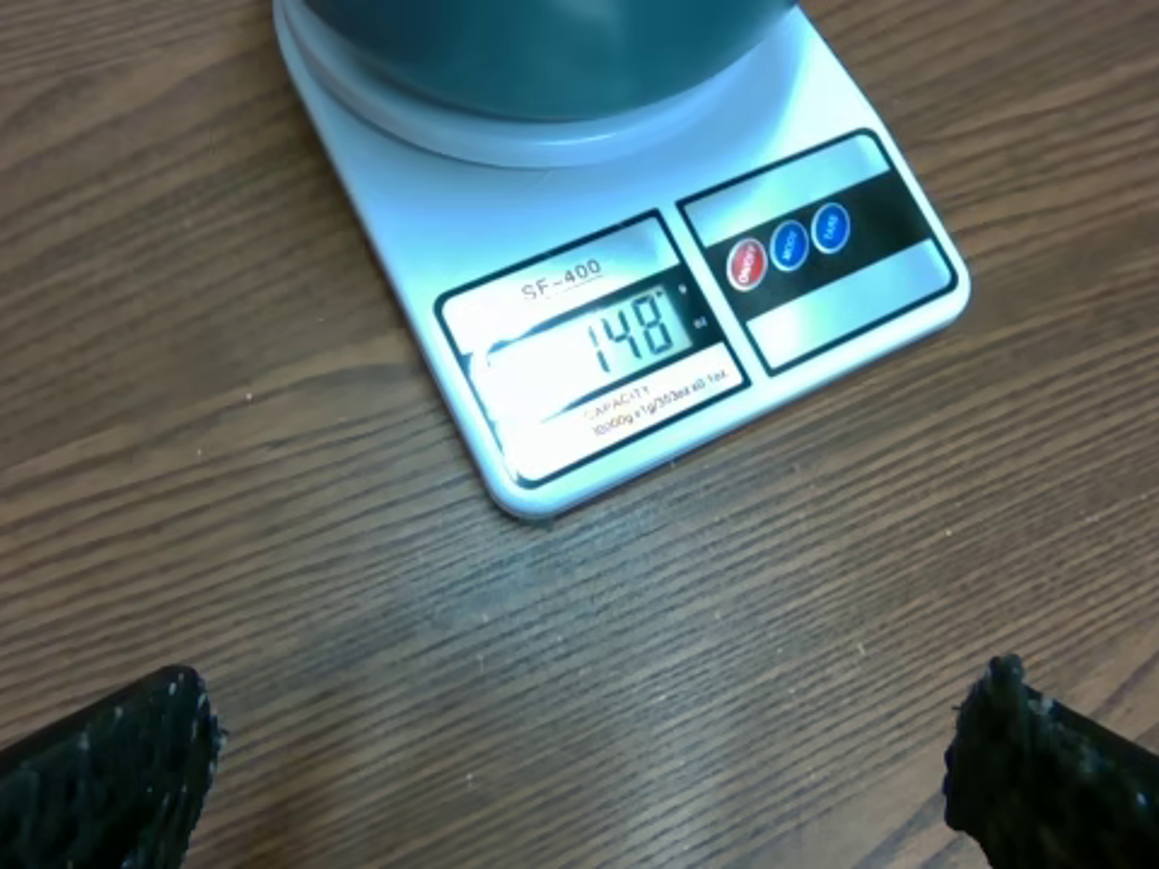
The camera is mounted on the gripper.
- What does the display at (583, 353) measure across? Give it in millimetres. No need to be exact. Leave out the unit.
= 21
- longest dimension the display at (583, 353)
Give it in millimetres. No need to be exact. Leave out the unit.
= 57
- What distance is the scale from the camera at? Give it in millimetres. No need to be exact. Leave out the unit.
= 214
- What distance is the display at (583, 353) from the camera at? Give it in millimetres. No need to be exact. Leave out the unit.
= 205
